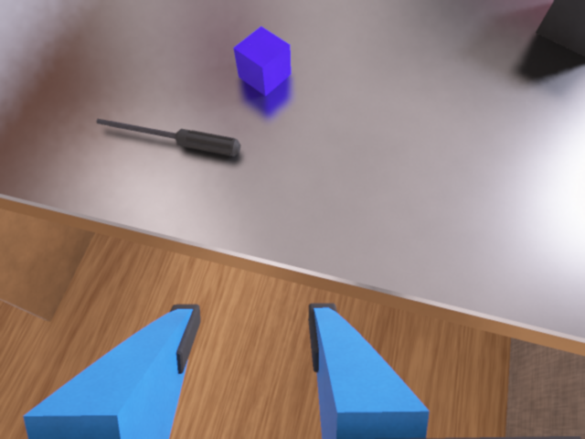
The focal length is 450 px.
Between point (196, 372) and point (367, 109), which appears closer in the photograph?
point (367, 109)

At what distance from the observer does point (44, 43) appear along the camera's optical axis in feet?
1.26

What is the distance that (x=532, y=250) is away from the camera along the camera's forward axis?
0.963 ft

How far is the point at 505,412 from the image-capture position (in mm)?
960

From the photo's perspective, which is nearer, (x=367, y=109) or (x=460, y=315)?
(x=460, y=315)

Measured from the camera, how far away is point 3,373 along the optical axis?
1.01 m

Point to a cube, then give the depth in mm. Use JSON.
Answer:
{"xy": [263, 60], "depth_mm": 330}

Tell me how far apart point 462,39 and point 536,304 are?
0.747 feet

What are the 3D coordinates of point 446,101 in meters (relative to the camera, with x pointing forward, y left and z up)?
(0.349, -0.120, 0.092)

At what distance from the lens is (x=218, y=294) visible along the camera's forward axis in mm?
1086

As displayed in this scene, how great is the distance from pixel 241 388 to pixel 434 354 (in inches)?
17.40

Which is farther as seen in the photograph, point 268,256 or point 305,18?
point 305,18

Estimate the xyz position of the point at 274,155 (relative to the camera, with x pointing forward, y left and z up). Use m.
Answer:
(0.330, 0.013, 0.048)

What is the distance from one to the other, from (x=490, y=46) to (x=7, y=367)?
1.15 m

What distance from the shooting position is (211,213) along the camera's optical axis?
310mm

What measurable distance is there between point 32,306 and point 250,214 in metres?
0.89

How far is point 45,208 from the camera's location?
316mm

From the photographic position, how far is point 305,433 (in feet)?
3.11

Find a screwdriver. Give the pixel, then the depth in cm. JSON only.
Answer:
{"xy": [186, 138], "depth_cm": 32.3}
